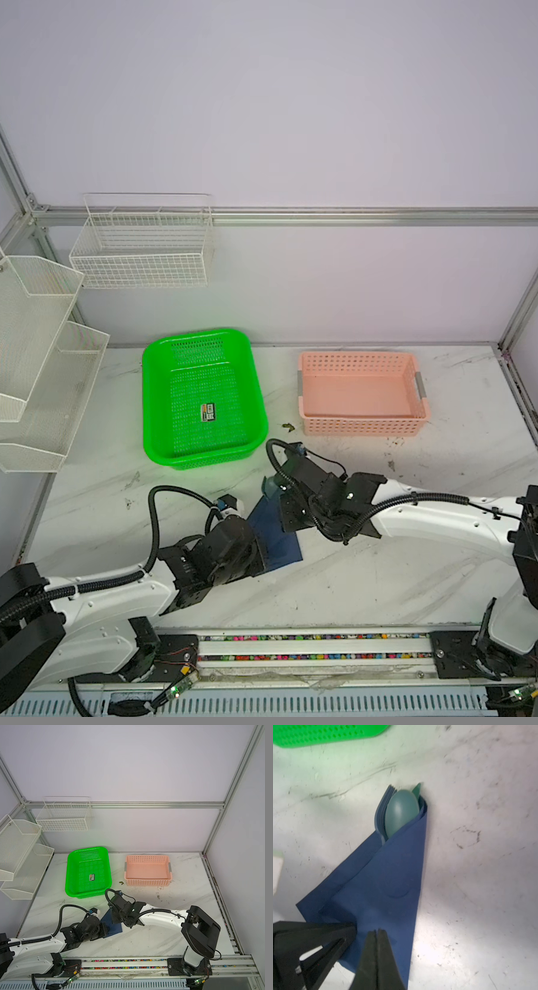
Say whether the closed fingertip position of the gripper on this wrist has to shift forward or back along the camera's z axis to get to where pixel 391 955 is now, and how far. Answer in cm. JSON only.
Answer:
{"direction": "back", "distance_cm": 2.1}

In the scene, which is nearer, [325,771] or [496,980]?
[496,980]

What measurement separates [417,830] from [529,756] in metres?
0.114

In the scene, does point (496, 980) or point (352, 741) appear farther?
point (352, 741)

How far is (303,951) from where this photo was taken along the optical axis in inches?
4.41

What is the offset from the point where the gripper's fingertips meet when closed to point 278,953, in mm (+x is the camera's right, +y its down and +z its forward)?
(-74, 20, 3)

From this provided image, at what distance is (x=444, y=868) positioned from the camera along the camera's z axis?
162mm

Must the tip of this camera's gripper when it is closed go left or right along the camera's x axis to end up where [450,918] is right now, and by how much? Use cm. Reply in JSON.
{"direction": "right", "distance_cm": 6.2}

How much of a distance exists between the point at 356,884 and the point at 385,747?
0.156 m

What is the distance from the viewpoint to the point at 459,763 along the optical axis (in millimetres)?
162

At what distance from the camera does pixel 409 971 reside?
16.3cm

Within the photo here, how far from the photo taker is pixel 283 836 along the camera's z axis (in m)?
0.192

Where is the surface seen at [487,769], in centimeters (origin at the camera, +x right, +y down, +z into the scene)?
(7.6, -7.8, 15.9)

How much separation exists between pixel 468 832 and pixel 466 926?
0.278ft

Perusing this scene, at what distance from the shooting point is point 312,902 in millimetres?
179

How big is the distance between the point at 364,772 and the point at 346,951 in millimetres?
201

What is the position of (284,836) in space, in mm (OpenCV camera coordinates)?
(-181, -29, 192)

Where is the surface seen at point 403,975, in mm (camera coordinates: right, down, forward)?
(-4, 117, 163)

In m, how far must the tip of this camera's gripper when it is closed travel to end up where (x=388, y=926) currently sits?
0.074

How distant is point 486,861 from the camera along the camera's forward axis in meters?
0.157

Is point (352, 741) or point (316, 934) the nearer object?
point (316, 934)

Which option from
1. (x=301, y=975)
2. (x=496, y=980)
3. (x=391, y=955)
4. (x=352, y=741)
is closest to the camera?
(x=391, y=955)

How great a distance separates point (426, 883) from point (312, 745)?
23.5 centimetres

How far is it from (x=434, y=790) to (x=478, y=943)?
14.5 centimetres

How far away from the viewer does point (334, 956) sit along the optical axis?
0.144 metres

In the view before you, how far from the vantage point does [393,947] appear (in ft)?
0.538

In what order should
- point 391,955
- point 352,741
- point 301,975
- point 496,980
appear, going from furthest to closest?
1. point 352,741
2. point 496,980
3. point 301,975
4. point 391,955
